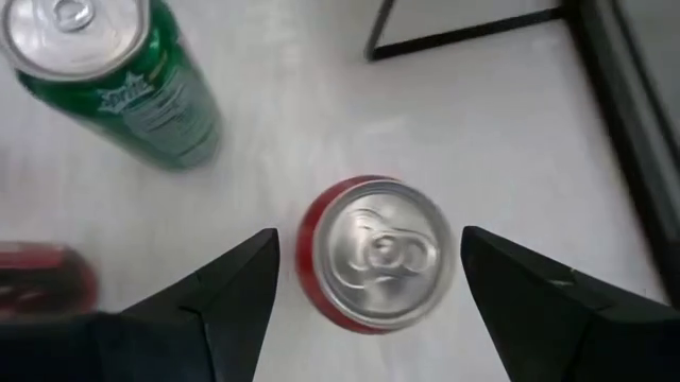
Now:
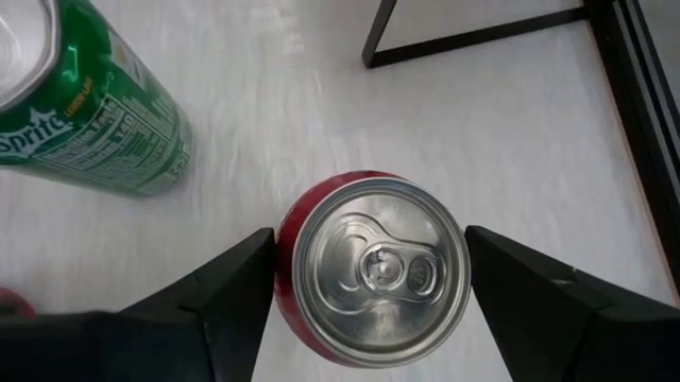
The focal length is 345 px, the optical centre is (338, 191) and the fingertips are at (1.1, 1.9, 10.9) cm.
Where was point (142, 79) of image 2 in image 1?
[193, 60]
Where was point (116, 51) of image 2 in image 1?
[180, 36]
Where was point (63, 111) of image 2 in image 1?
[147, 77]
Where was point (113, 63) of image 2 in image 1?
[178, 44]
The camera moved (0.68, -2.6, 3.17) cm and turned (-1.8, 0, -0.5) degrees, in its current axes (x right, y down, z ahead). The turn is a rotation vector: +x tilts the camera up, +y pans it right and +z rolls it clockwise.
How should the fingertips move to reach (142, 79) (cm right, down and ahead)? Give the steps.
Match in image 1: (193, 60)
Lens distortion: small
Corrected for the turn = (193, 60) rotated by (1.8, 0, 0.5) degrees = (192, 46)
Disparity in x = 192 - 142 = 50 px
Pixels from centre = 192 - 338 = -146 px
Depth = (focal length * move right - pixels from centre * move ahead) / disparity = (345 * 0.68 - (-146) * 3.17) / 50 = (234.6 - (-462.82)) / 50 = 697.42 / 50 = 13.9 cm
Right of the camera = (x - centre x) * depth / focal length = (142 - 338) * 13.9 / 345 = -7.9 cm
Down from the camera = (y - centre y) * depth / focal length = (79 - 191) * 13.9 / 345 = -4.5 cm
Offset = (right, down, depth) - fingertips = (-7.9, -4.5, 13.9) - (1.1, 1.9, 10.9) = (-9.0, -6.4, 3.0) cm
Would closing now pinch that exact spot? no
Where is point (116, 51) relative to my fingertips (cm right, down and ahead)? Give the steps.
Match in image 1: (180, 36)
Lens distortion: small
Corrected for the turn = (180, 36) rotated by (1.8, 0, 0.5) degrees = (179, 21)
Disparity in x = 179 - 116 = 63 px
Pixels from centre = 179 - 338 = -159 px
Depth = (focal length * move right - pixels from centre * move ahead) / disparity = (345 * 0.68 - (-159) * 3.17) / 63 = (234.6 - (-504.03)) / 63 = 738.63 / 63 = 11.7 cm
Right of the camera = (x - centre x) * depth / focal length = (116 - 338) * 11.7 / 345 = -7.5 cm
Down from the camera = (y - centre y) * depth / focal length = (51 - 191) * 11.7 / 345 = -4.7 cm
Offset = (right, down, depth) - fingertips = (-7.5, -4.7, 11.7) - (1.1, 1.9, 10.9) = (-8.6, -6.6, 0.8) cm
Would closing now pinch that exact spot? no
